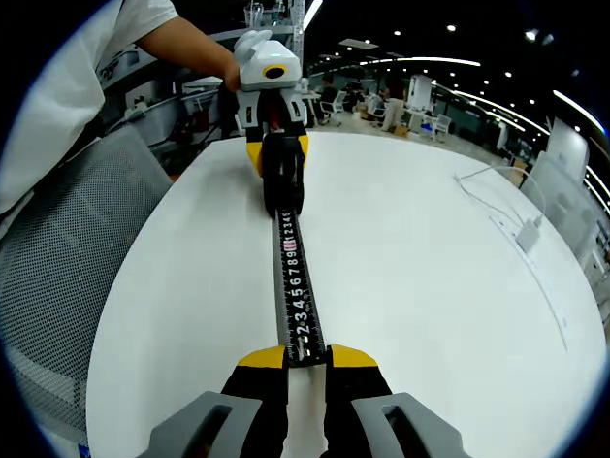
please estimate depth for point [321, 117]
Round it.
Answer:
about 333 cm
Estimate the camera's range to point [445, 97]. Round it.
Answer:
about 348 cm
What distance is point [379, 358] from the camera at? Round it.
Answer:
about 12 cm
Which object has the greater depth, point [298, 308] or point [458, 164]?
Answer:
point [458, 164]
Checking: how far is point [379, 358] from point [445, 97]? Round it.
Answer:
about 595 cm
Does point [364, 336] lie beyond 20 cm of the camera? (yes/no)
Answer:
no
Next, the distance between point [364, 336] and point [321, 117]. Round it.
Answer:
about 383 cm
